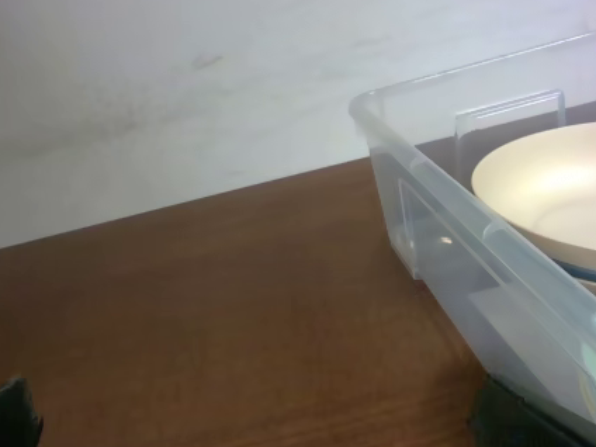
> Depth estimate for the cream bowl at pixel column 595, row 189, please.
36.5 centimetres
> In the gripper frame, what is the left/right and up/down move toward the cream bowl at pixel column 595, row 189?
27.3 centimetres to the right, 5.2 centimetres down
